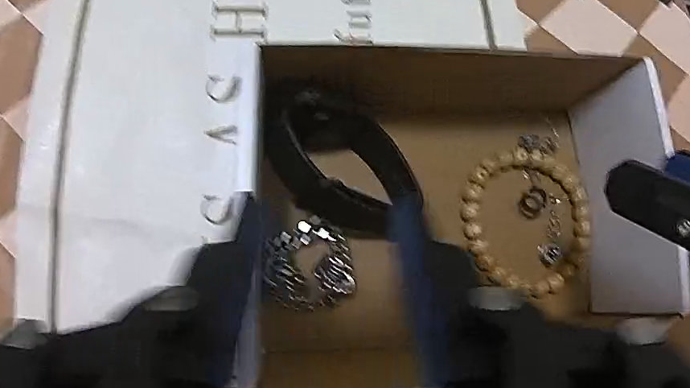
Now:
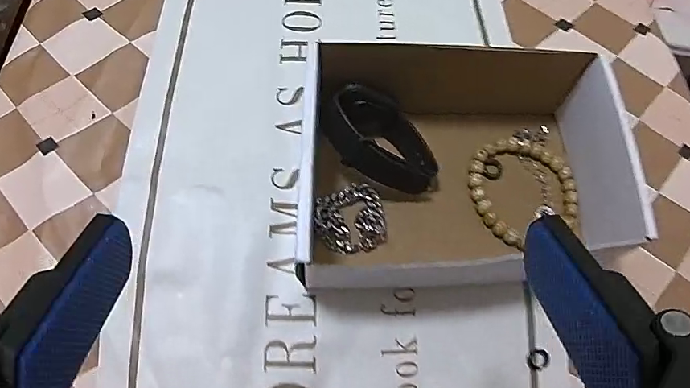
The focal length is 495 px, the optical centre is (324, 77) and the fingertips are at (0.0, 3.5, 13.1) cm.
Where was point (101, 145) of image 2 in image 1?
out of view
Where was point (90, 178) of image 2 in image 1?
out of view
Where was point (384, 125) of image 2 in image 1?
[349, 136]
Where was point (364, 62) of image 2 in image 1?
[324, 63]
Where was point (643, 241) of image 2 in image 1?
[679, 313]
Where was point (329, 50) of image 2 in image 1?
[275, 52]
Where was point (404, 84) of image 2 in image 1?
[377, 85]
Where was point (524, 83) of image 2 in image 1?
[533, 83]
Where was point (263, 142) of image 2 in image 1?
[189, 156]
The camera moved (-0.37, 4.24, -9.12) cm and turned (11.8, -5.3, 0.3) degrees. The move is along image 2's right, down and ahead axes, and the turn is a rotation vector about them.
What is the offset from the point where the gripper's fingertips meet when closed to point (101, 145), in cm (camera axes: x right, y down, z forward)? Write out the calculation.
Same point in image 1: out of view, so can't triangulate
Estimated depth ≈ 30.0 cm
Right of the camera ≈ -14.6 cm
Down from the camera ≈ 4.5 cm
From the fingertips = (right, down, depth) − fingertips = (-14.6, 4.5, 30.0) − (0.0, 3.5, 13.1) = (-14.6, 1.0, 16.9) cm
Is that point where the fingertips would close? no
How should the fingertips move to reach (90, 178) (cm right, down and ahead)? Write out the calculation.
Same point in image 1: out of view, so can't triangulate
Estimated depth ≈ 28.7 cm
Right of the camera ≈ -15.0 cm
Down from the camera ≈ 6.5 cm
From the fingertips = (right, down, depth) − fingertips = (-15.0, 6.5, 28.7) − (0.0, 3.5, 13.1) = (-15.0, 3.0, 15.6) cm
Is that point where the fingertips would close? no
